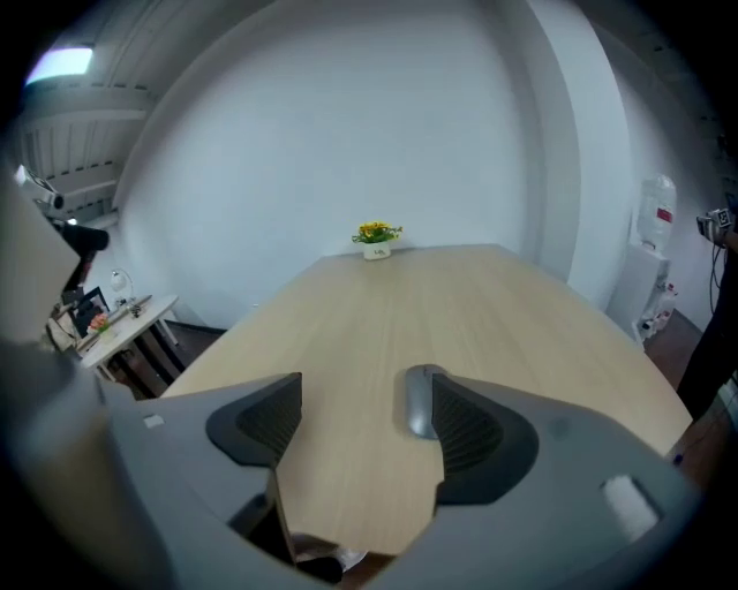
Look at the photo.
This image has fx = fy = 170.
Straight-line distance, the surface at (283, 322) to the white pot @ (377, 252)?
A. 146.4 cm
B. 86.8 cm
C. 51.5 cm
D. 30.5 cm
C
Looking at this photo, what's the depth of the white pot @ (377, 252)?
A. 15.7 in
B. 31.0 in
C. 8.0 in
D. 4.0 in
B
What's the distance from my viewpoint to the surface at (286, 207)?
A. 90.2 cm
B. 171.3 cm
A
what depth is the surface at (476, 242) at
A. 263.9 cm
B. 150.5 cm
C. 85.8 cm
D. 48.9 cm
C
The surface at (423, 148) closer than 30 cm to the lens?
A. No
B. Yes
A
